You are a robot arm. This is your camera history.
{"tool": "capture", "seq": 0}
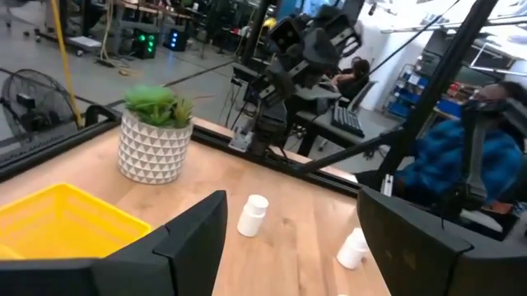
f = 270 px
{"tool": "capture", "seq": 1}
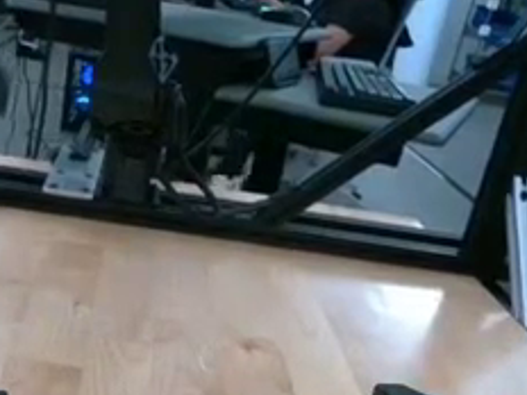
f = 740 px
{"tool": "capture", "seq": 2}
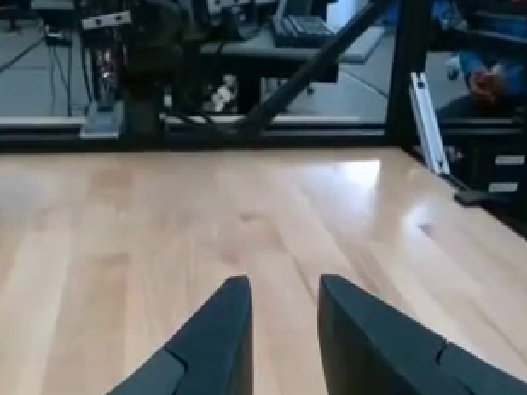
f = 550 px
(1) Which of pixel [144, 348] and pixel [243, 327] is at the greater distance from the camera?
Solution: pixel [144, 348]
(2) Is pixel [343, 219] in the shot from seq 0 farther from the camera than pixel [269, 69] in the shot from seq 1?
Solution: no
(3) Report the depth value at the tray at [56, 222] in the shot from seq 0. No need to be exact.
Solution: 15 inches
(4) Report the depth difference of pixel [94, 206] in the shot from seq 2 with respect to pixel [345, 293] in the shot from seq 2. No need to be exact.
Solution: 19 inches
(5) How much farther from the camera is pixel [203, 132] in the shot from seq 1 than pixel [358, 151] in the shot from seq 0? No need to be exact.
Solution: 21 inches
